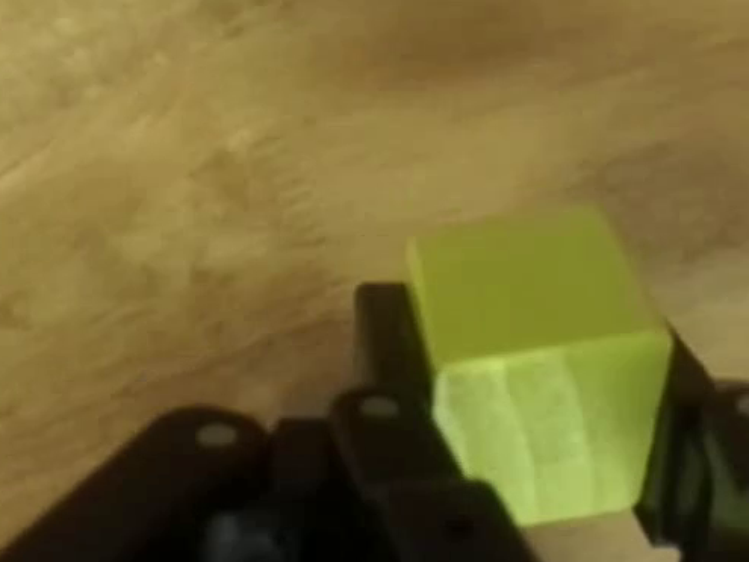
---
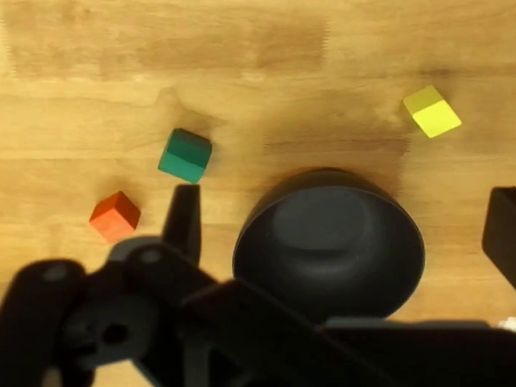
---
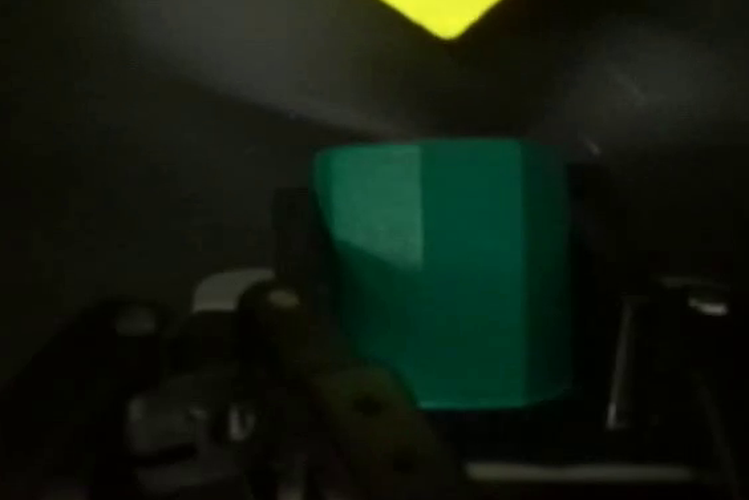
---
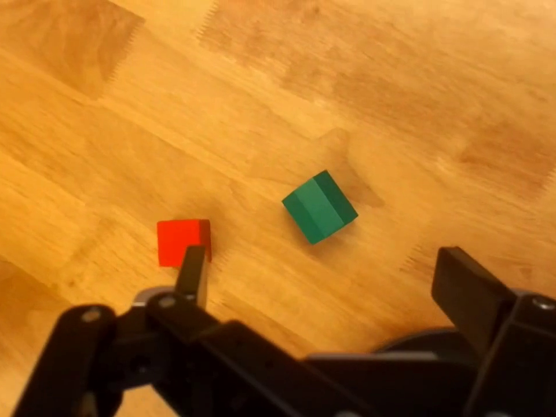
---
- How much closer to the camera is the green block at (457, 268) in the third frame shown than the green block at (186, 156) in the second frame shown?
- 13.0 inches
